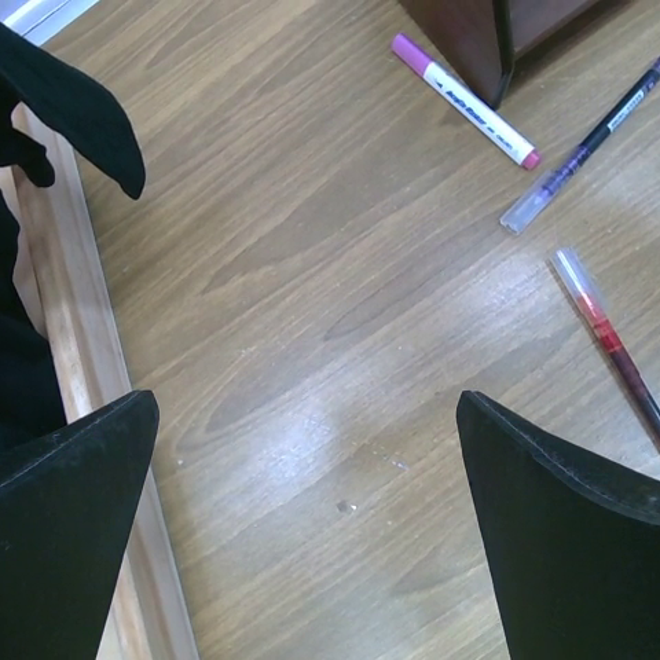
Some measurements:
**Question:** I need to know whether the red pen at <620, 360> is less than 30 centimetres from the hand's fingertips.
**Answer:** Yes.

